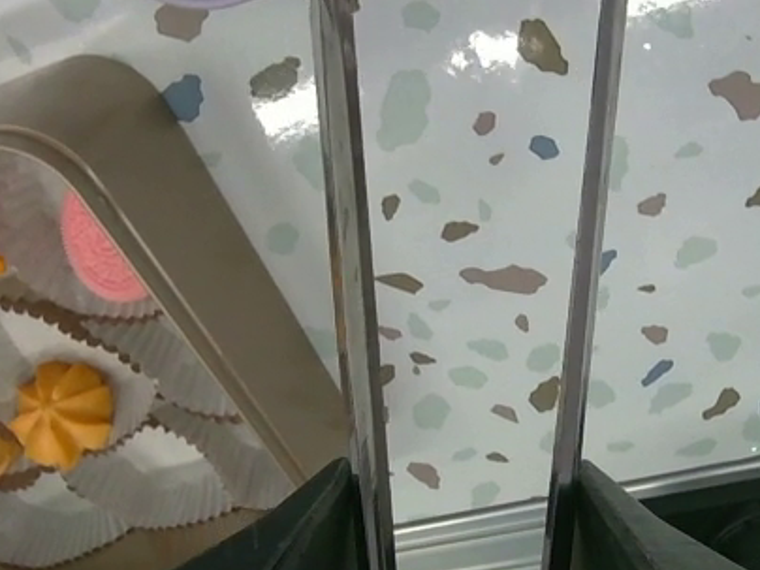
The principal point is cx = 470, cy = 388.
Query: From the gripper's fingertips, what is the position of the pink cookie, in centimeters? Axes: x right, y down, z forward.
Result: (-12.7, -6.3, 10.2)
